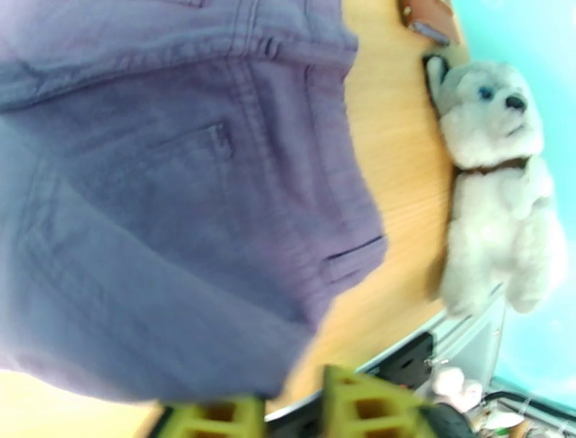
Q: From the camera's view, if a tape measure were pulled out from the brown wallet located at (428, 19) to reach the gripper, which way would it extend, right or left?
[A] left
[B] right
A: [A]
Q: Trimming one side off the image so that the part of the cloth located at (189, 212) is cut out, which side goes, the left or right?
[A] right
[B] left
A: [B]
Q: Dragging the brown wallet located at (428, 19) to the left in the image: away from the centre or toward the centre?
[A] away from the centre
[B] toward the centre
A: [B]
